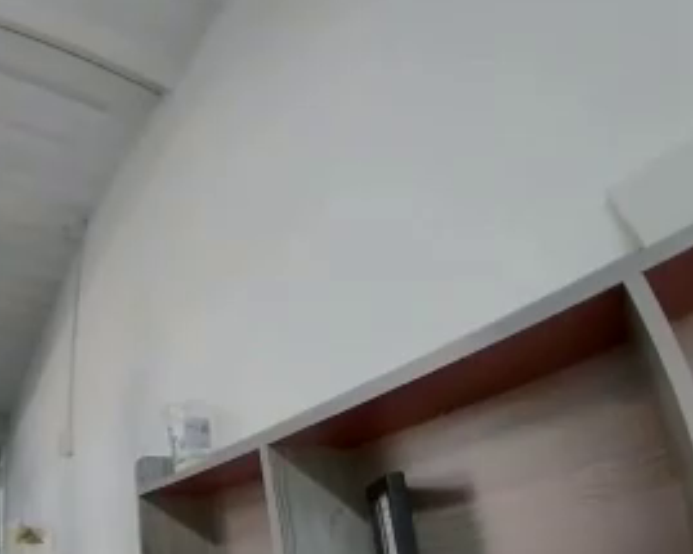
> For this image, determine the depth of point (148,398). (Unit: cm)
The camera is 79.6 centimeters from point (148,398).
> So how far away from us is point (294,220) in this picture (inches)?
It's about 25.1 inches away.
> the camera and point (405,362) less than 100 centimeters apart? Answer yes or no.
Yes.
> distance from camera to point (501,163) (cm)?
43.7 centimeters.
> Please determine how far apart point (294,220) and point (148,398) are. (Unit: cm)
Straight line: 54.7 centimeters.
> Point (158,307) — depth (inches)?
Looks like 35.5 inches.
